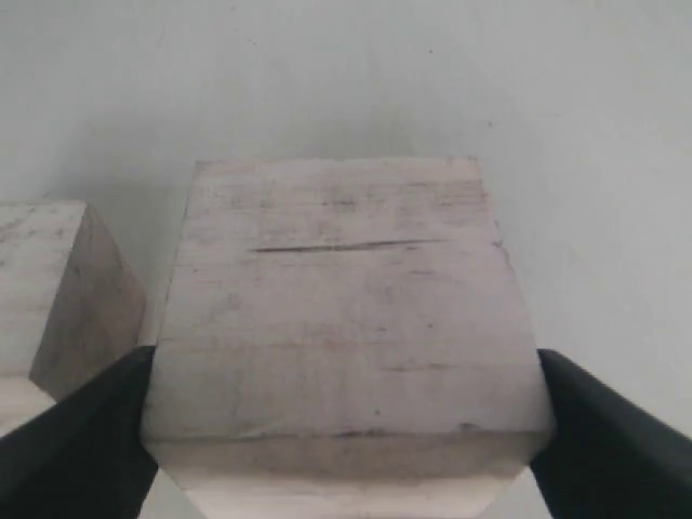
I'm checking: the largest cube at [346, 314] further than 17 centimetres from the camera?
Nope.

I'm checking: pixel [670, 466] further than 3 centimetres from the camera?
Yep.

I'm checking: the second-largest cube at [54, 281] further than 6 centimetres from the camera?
Yep.

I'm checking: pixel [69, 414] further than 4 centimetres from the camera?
Yep.

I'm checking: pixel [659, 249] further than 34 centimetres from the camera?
Nope.

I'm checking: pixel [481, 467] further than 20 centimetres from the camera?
Nope.

